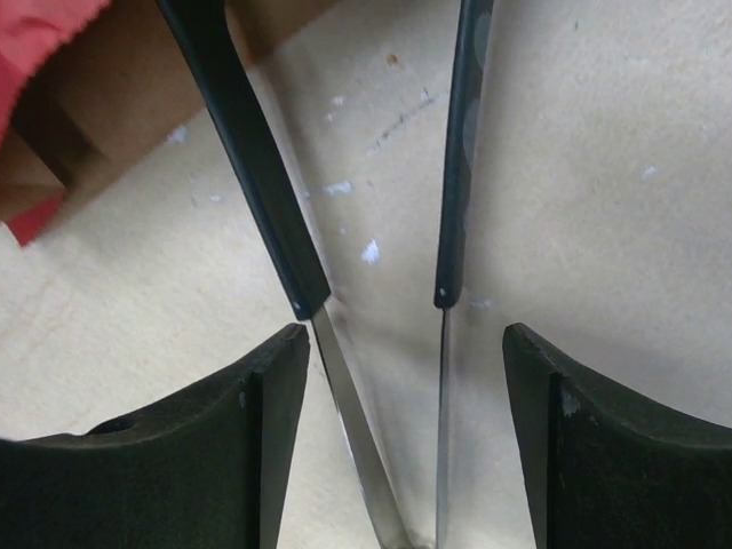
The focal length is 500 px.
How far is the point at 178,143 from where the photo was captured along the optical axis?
0.160 meters

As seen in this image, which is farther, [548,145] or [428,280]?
[428,280]

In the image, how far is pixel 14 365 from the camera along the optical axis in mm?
209

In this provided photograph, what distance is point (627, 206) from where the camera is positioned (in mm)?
128

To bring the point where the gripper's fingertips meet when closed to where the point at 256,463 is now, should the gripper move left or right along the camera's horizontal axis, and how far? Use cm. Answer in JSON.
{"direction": "left", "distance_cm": 3.4}

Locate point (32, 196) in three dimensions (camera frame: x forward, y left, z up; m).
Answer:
(0.153, 0.097, 0.023)

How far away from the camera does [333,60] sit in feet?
0.457

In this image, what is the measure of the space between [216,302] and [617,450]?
0.139 m

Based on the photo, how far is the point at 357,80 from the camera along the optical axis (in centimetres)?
13.9

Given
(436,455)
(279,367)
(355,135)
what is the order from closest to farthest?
(279,367), (355,135), (436,455)

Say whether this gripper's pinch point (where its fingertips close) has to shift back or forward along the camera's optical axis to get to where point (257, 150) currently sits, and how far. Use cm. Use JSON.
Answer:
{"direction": "back", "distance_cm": 1.8}

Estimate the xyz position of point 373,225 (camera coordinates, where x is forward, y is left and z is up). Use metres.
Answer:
(0.150, -0.003, 0.015)

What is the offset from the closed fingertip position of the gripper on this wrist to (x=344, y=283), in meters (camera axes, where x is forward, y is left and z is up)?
(0.009, 0.019, 0.015)

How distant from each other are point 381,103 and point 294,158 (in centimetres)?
3.1

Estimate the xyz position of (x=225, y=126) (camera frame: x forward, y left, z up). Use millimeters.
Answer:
(124, 34, 36)

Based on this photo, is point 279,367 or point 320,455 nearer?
point 279,367

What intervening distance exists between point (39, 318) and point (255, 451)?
0.472 feet

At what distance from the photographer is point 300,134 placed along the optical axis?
0.486 ft

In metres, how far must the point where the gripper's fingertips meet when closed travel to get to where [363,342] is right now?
0.019

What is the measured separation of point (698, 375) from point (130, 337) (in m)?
0.191

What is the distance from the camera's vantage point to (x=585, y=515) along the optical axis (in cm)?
7.7

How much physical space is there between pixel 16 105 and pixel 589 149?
17.8 cm

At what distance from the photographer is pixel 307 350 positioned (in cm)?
14.6

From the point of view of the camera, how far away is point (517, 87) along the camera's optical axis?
0.419ft

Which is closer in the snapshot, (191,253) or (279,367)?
(279,367)

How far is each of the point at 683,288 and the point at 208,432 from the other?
126mm

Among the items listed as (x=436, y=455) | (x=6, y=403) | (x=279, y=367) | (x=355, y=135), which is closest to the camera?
(x=279, y=367)
